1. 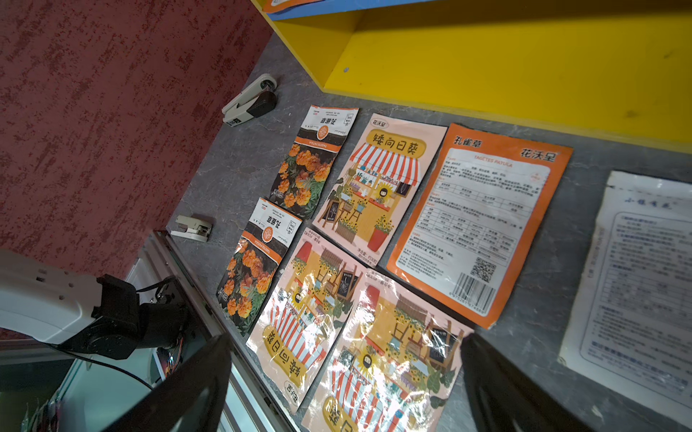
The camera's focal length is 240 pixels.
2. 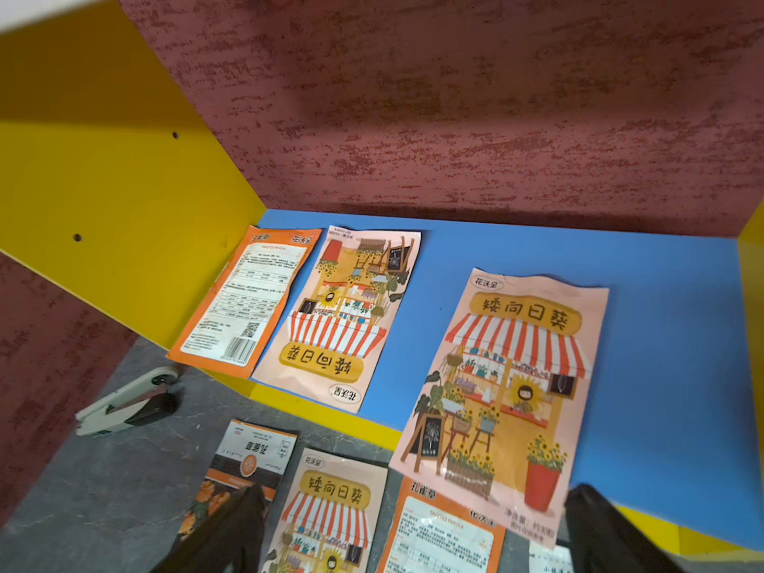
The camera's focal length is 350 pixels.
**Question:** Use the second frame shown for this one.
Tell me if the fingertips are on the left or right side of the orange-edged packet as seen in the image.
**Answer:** right

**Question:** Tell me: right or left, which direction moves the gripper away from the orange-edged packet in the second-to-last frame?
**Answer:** left

